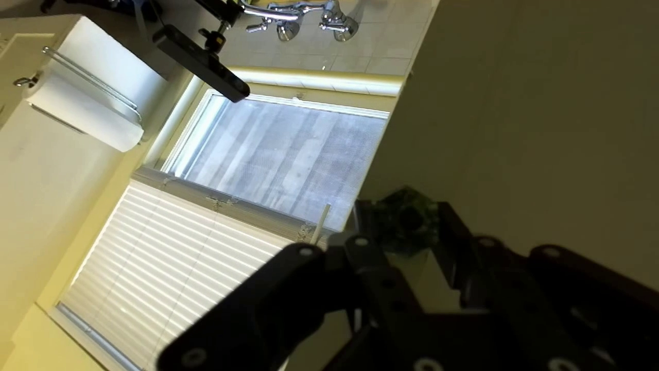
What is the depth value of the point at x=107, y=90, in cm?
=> Around 109.9 cm
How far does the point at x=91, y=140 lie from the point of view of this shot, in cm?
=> Around 109.3 cm
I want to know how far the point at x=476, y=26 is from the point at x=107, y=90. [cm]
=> Around 113.8 cm
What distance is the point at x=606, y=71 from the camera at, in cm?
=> Around 23.3 cm
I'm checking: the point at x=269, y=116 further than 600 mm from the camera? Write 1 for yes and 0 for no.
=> 1
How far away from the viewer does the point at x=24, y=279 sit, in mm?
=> Around 999 mm
